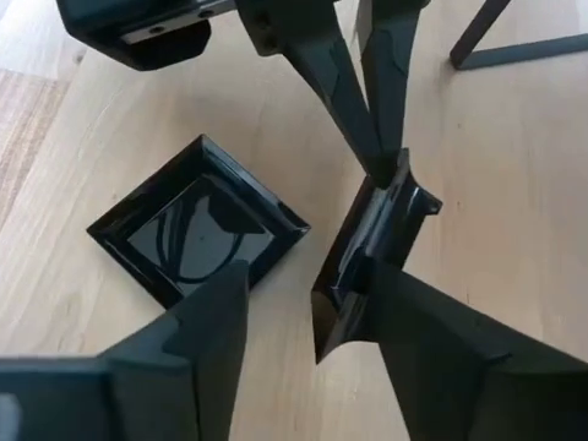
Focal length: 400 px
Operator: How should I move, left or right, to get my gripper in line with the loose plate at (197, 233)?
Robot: Left
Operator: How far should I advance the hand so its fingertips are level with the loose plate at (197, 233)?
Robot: Around 60 millimetres
